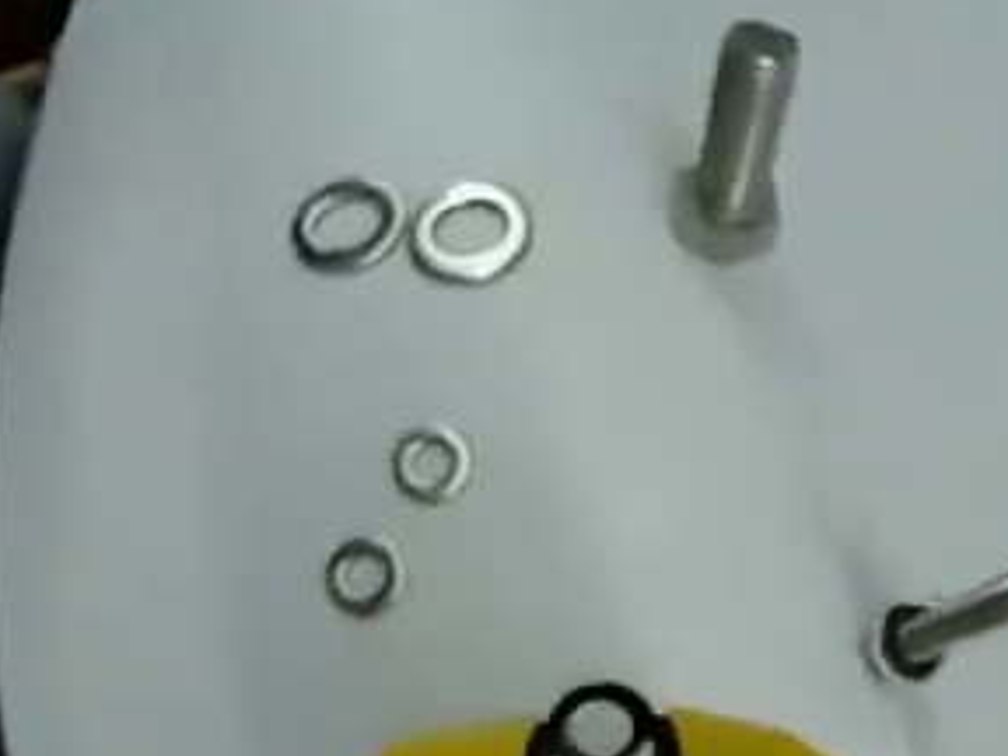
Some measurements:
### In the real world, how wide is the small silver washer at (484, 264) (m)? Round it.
0.04 m

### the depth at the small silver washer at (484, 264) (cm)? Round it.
21 cm

